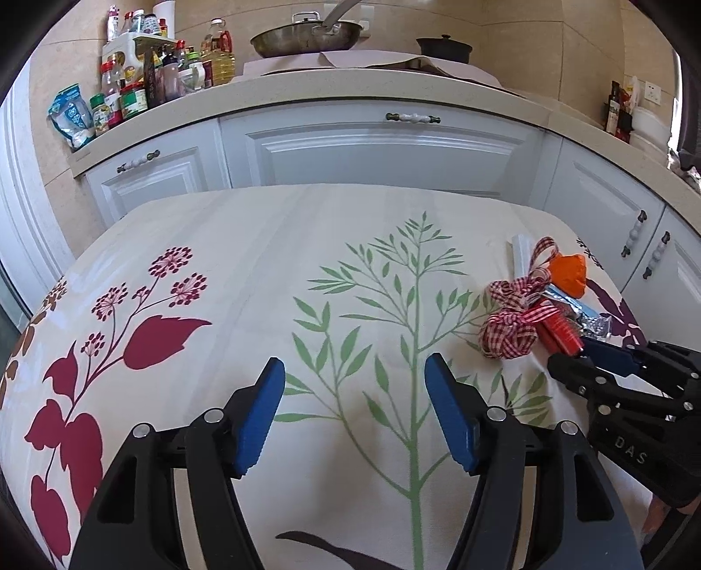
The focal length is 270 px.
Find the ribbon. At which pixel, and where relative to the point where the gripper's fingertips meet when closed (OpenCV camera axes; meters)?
[512,316], offset (0.096, -0.021, 0.012)

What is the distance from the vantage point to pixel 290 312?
7.30 inches

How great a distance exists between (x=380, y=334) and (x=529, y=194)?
0.772m

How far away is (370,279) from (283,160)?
421 mm

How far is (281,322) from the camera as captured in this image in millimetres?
179

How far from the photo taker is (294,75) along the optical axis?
359 mm

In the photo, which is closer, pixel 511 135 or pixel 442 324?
pixel 442 324

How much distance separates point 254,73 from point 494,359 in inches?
27.54

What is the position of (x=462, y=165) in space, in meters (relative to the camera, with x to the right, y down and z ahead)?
(0.262, -0.313, 0.563)

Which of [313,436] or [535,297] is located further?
[535,297]

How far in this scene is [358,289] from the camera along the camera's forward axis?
7.99 inches

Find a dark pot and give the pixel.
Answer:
(445, 45)

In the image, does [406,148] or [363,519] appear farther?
[406,148]

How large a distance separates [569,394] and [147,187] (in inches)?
29.33

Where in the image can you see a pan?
[306, 37]

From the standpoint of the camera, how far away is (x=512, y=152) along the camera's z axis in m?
0.544

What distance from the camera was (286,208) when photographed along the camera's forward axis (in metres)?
0.305

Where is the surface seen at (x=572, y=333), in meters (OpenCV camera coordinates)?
(0.154, 0.028, 0.141)

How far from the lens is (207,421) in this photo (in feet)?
0.231

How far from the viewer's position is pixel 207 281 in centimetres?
21.2
